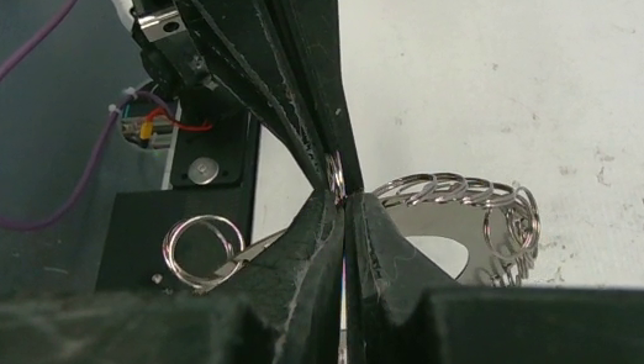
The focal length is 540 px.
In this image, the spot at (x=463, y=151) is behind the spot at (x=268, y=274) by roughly 412 millimeters.
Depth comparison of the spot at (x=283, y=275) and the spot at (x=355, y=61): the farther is the spot at (x=355, y=61).
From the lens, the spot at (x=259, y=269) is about 91 millimeters away.
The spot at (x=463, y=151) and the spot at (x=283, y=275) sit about 438 millimeters from each other.
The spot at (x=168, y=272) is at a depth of 483 millimeters.
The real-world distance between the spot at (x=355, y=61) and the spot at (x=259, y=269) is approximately 503 millimeters.
